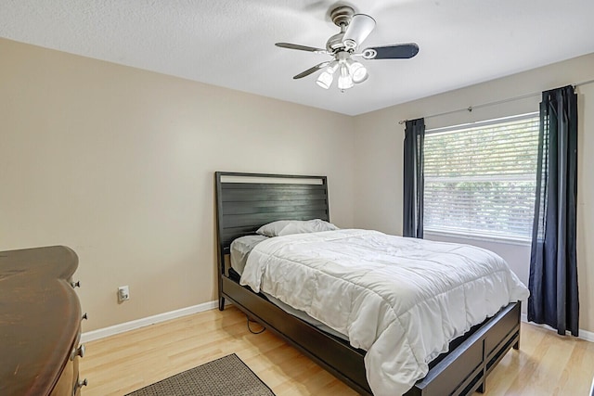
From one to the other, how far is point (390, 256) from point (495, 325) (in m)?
0.76

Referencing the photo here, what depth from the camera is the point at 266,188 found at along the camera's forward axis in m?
3.53

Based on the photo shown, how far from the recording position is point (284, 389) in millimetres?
1896

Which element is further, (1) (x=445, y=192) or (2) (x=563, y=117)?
(1) (x=445, y=192)

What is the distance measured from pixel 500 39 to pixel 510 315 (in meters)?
2.04

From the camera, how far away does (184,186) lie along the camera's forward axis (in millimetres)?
2998

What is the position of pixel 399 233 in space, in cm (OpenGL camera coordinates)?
(136, -47, -392)

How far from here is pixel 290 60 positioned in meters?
2.58

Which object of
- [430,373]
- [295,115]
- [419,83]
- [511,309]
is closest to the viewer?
[430,373]

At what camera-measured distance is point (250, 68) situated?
2.72 metres

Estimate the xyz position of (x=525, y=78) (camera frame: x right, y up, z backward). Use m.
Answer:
(2.18, 1.14, -2.82)

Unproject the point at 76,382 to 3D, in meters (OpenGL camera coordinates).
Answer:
(-0.78, -0.65, -1.04)

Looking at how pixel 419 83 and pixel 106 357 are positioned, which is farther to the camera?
pixel 419 83

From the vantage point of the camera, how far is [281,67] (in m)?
2.71

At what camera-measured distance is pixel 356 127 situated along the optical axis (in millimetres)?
4508

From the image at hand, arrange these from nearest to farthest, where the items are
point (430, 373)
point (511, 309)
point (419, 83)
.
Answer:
point (430, 373)
point (511, 309)
point (419, 83)

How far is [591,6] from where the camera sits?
1830 millimetres

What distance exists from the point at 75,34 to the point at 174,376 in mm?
2515

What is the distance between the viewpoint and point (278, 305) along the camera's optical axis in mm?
2293

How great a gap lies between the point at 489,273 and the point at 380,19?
1873mm

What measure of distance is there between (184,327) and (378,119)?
3.50 metres

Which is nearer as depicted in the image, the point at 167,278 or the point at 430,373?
the point at 430,373

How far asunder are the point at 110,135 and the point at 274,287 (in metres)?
1.93
